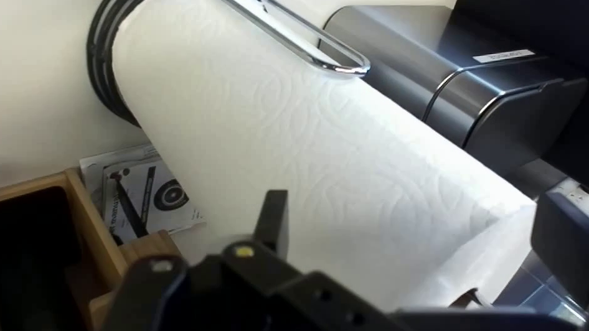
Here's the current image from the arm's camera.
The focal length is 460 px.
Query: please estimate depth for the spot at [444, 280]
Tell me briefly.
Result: 18.5 cm, roughly.
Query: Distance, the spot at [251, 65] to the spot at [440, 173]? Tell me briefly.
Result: Estimated: 12.8 cm.
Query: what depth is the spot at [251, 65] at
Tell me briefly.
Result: Maybe 26.8 cm.
